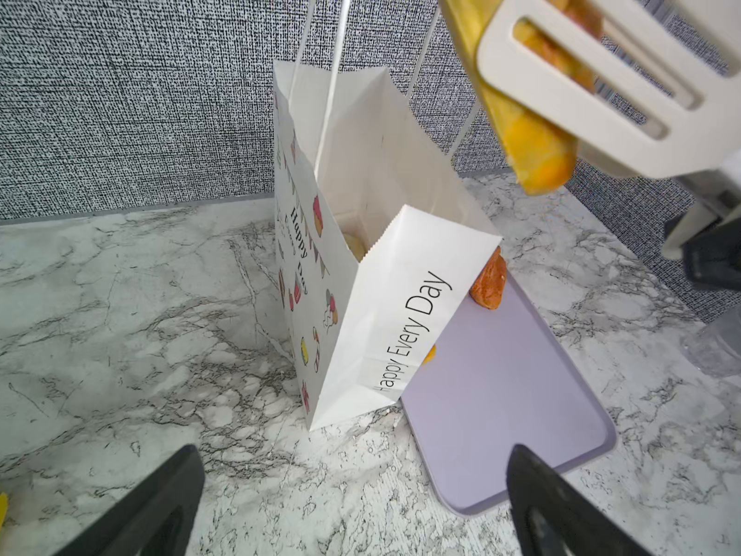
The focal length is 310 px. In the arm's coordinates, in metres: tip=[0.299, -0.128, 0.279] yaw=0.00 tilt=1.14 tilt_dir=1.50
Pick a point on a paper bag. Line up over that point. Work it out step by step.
Paper bag: at (370, 311)
Spot straight below the gripper: (304, 522)
Error right in the picture ≈ 0.024 m
Error up in the picture ≈ 0.095 m
Picture right, in the arm's axes = (cos(yaw), sin(yaw)) = (cos(0.00), sin(0.00)) = (1.000, 0.000)
Picture up, in the arm's axes = (-sin(yaw), cos(yaw)) = (0.000, 1.000)
Move = error right · picture right + error up · picture up = 0.024 · (1.000, 0.000) + 0.095 · (0.000, 1.000) = (0.024, 0.095) m
New position = tip + move = (0.299, -0.128) + (0.024, 0.095) = (0.323, -0.033) m
Length of the move = √(0.024² + 0.095²) = 0.098 m
Lined up already (within 0.02 m)? 0.098 ≥ 0.02, so no
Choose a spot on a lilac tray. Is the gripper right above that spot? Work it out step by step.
Lilac tray: at (500, 390)
Spot straight below the gripper: (304, 522)
Error right in the picture ≈ 0.247 m
Error up in the picture ≈ 0.134 m
Picture right, in the arm's axes = (cos(yaw), sin(yaw)) = (cos(0.00), sin(0.00)) = (1.000, 0.000)
Picture up, in the arm's axes = (-sin(yaw), cos(yaw)) = (0.000, 1.000)
Move = error right · picture right + error up · picture up = 0.247 · (1.000, 0.000) + 0.134 · (0.000, 1.000) = (0.247, 0.134) m
New position = tip + move = (0.299, -0.128) + (0.247, 0.134) = (0.546, 0.006) m
Length of the move = √(0.247² + 0.134²) = 0.281 m
Lined up (within 0.02 m)? 0.281 ≥ 0.02, so no
